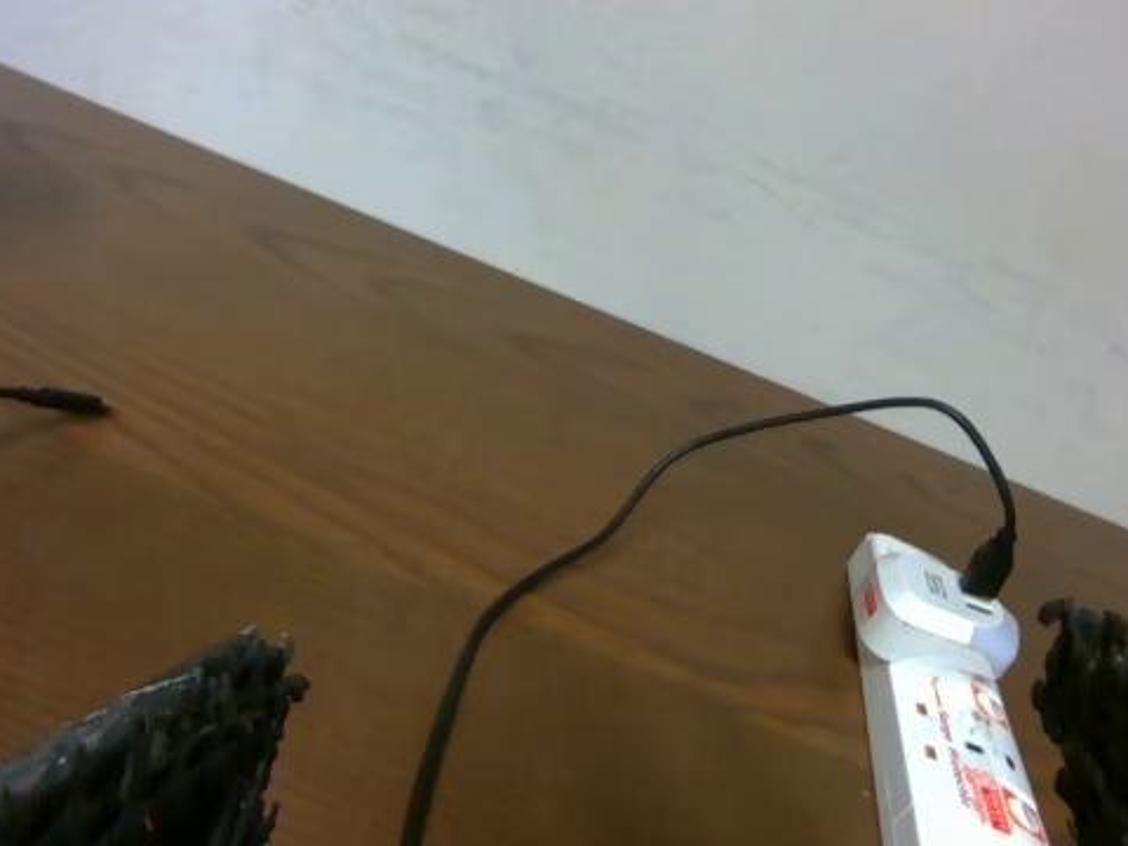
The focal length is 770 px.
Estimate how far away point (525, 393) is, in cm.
47.2
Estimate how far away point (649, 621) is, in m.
0.344
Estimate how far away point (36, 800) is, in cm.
6.0
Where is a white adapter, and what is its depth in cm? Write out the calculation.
Pixel: (941, 638)
Endpoints: (866, 700), (994, 683)
Apparent size = √((994 - 866)² + (700 - 683)²) = 129 px
Actual size ≈ 5.7 cm
Distance = focal length · actual size / apparent size = 770 · 5.7 / 129 = 34.0 cm
